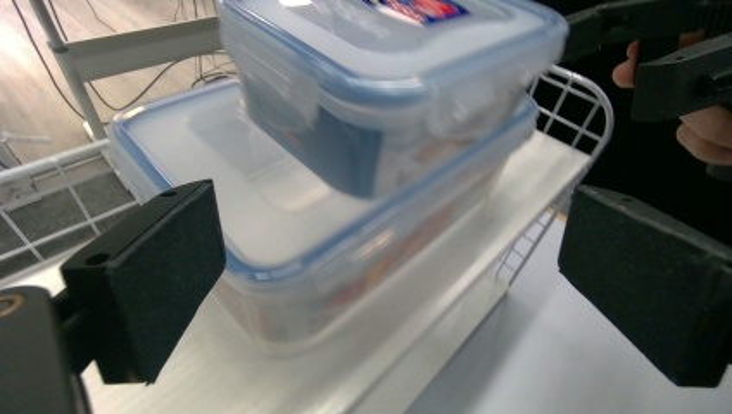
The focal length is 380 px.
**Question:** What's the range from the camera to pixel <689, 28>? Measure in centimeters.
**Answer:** roughly 19.0 centimeters

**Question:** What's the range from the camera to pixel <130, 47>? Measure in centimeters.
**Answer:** roughly 139.8 centimeters

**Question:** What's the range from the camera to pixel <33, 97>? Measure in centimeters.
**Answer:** roughly 168.7 centimeters

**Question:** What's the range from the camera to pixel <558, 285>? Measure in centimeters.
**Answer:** roughly 45.6 centimeters

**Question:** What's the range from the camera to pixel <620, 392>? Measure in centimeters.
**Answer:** roughly 37.1 centimeters

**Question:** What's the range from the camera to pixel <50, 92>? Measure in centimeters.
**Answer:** roughly 172.7 centimeters

